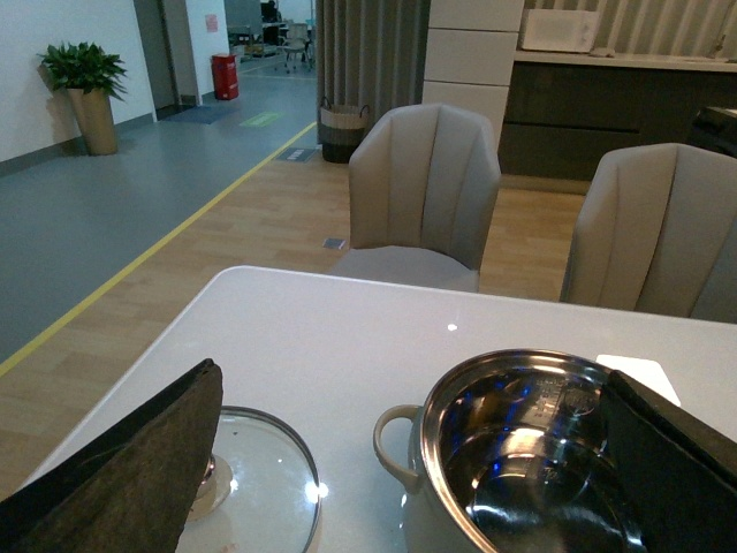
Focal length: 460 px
I can touch the pot at (510,472) with my fingertips by moving 128 mm right, 305 mm down and 210 mm forward.
